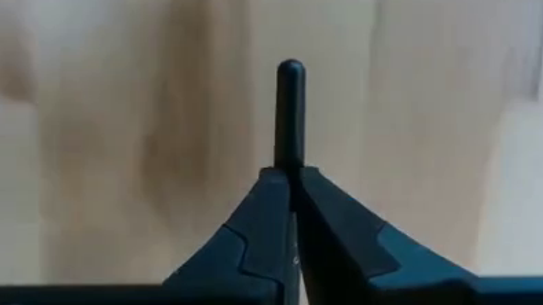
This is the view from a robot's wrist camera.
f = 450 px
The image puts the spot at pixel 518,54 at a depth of one hundred twenty-nine millimetres.
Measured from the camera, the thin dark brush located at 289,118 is one hundred seven millimetres away.
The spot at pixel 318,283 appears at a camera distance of eighty-seven millimetres.
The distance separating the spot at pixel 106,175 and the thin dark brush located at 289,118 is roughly forty-eight millimetres.
